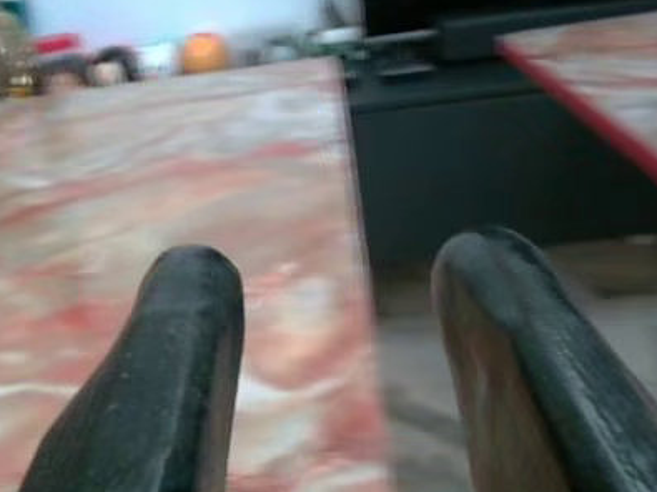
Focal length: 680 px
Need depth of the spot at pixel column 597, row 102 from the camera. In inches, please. 23.2 inches
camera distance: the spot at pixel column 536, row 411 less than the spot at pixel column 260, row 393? yes
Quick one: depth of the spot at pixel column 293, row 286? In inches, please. 14.7 inches
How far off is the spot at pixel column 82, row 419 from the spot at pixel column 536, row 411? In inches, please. 1.7 inches
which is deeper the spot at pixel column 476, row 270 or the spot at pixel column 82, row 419 the spot at pixel column 476, row 270
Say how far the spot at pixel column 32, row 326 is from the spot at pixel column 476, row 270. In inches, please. 13.1 inches
